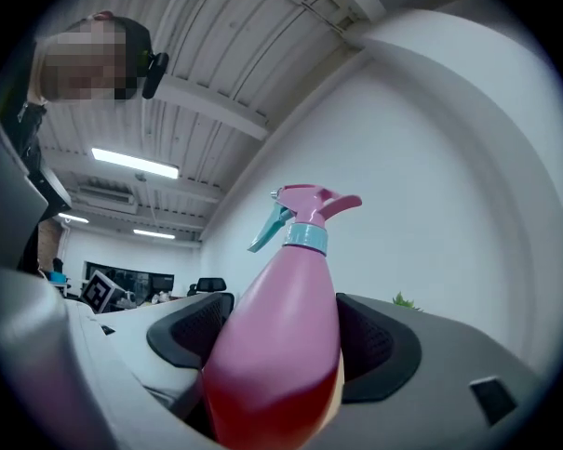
Question: Who's closer to the camera, the spot at (382, 292) or the spot at (276, 178)?
Answer: spot at (382, 292)

Question: How far away from the viewer does the spot at (183, 147) sit? I need it in m. Digits only.
Answer: 2.41

Question: Could you estimate how far the spot at (361, 237) is from the camera? I need it in m. Digits only.
Answer: 0.94

Question: camera to the spot at (313, 100) distance pls
I need it in m. Digits only.
Answer: 1.50

Question: How far away from the viewer does the spot at (260, 133) sit? I need it in m. Digits only.
Answer: 2.04

Question: The spot at (260, 133) from the spot at (382, 292), distance? I need it in m. Digits only.
Answer: 2.54

Question: Please verify whether the lens is less than 4.8 metres from the spot at (189, 125). Answer yes or no.
Answer: Yes.

Question: The spot at (313, 100) from the spot at (189, 125), distance? I need it in m. Digits only.
Answer: 2.23

